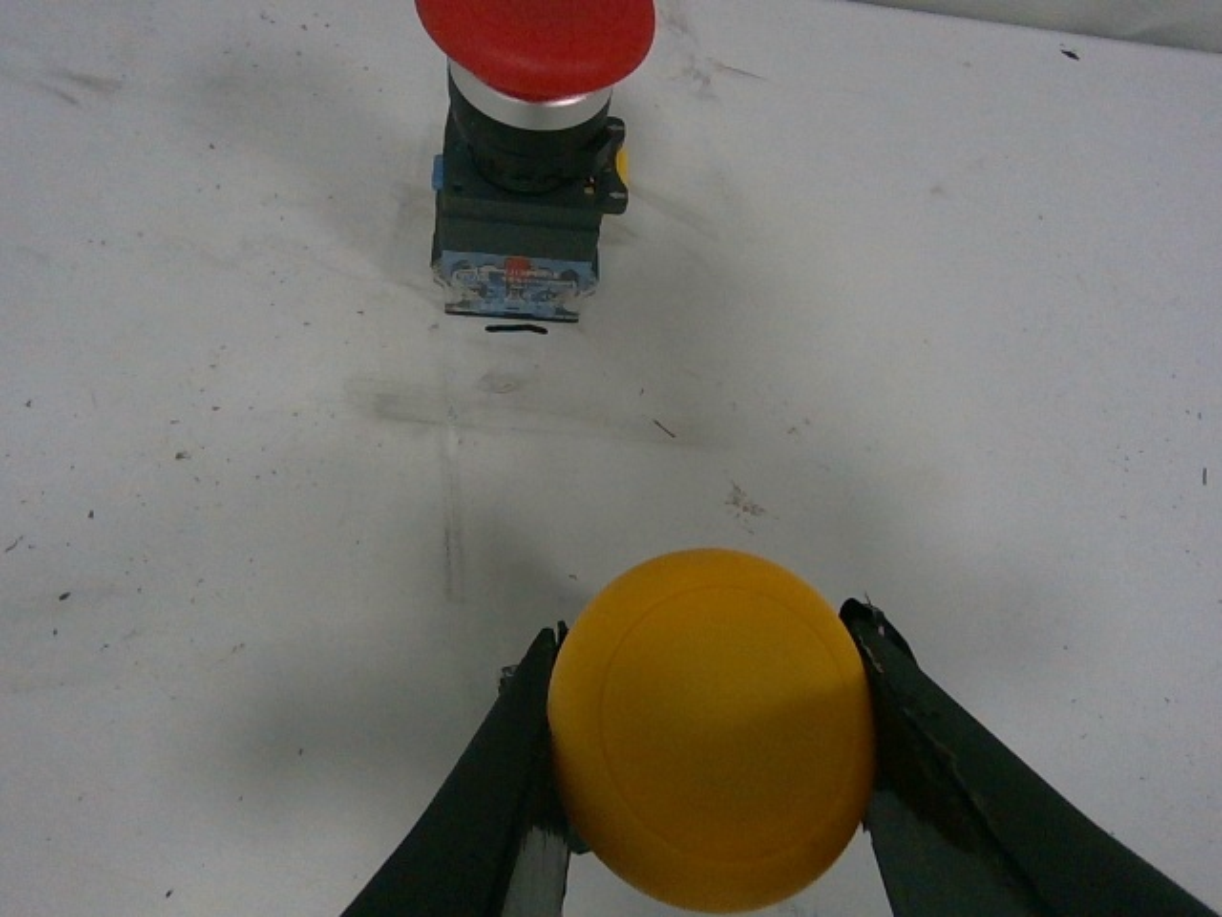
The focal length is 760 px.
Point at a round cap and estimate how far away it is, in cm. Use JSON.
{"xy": [711, 698], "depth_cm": 8.1}
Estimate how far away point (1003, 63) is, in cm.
25.3
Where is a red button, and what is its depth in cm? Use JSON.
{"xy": [537, 48], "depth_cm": 11.8}
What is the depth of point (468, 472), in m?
0.168
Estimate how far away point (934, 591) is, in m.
0.178
